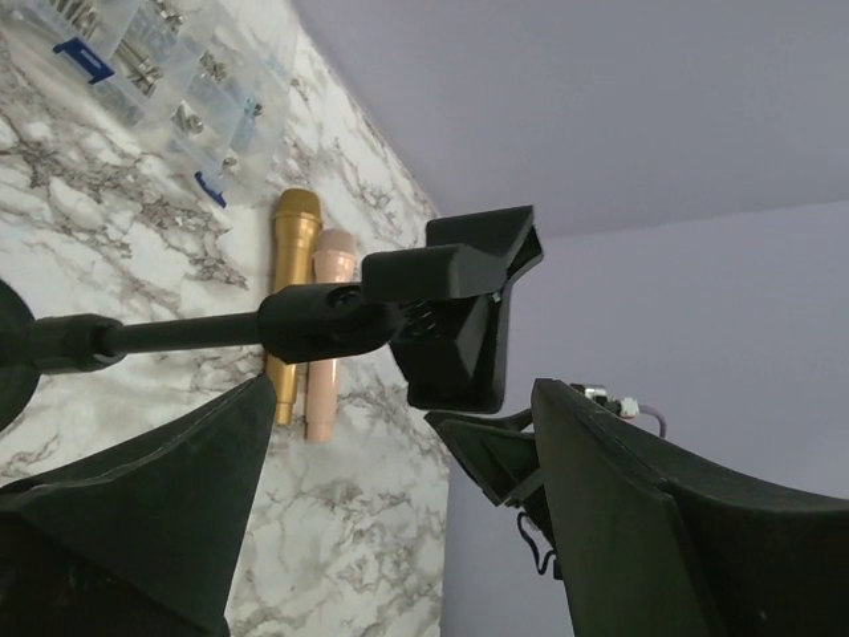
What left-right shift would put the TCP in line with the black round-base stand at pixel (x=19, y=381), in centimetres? left: 22.8 cm
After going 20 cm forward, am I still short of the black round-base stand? no
